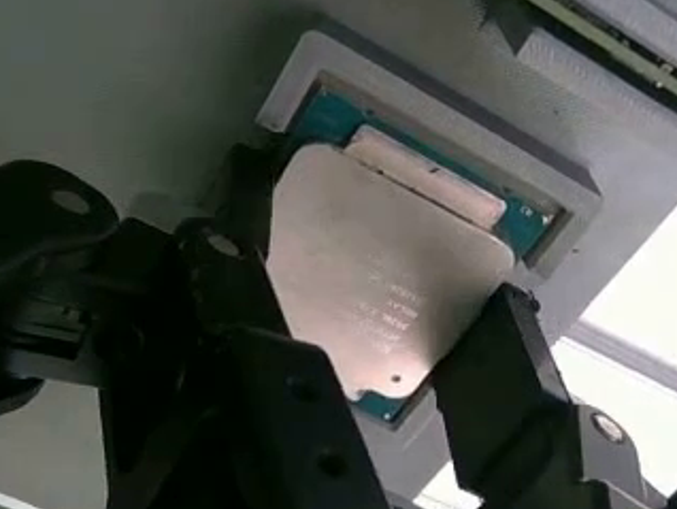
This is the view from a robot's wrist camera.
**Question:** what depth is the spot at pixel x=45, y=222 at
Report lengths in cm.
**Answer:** about 10.1 centimeters

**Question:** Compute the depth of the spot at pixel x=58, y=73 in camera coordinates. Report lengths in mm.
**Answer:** about 145 millimeters

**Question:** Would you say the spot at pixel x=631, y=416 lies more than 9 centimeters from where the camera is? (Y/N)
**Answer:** Y

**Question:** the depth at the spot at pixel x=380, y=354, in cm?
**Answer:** about 15.6 centimeters

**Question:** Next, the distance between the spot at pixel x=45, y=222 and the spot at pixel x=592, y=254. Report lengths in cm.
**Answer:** about 10.2 centimeters

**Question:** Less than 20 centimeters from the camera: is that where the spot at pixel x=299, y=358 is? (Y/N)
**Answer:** Y

